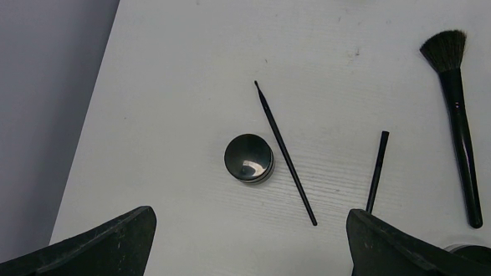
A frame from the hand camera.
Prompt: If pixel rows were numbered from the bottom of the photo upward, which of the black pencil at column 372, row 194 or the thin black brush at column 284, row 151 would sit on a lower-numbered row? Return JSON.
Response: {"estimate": "the black pencil"}

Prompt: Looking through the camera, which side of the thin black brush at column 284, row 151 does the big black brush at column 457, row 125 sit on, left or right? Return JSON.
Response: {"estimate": "right"}

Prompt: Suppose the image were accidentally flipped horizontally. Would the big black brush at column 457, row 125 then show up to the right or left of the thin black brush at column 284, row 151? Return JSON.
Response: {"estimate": "left"}

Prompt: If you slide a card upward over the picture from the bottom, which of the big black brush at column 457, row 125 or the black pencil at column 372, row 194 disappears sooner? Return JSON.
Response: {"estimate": "the black pencil"}

